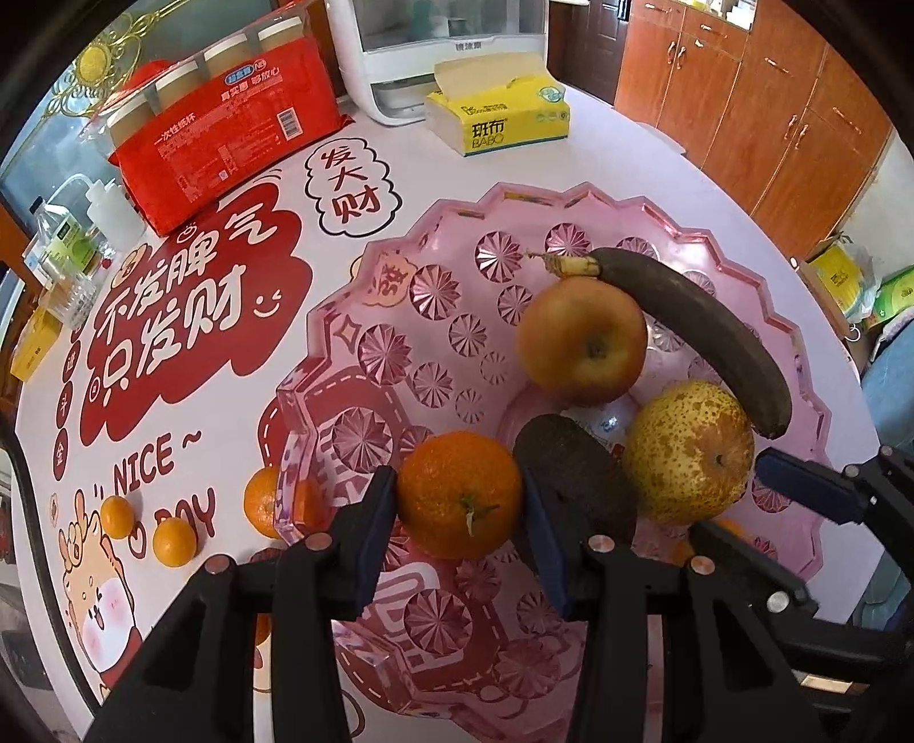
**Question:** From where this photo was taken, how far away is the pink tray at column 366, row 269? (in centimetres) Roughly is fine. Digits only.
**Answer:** 15

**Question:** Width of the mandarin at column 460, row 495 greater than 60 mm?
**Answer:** nope

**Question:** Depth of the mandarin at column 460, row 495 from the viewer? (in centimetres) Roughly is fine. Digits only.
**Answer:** 10

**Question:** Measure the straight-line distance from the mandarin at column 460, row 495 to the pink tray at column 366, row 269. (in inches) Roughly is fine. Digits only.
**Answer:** 4

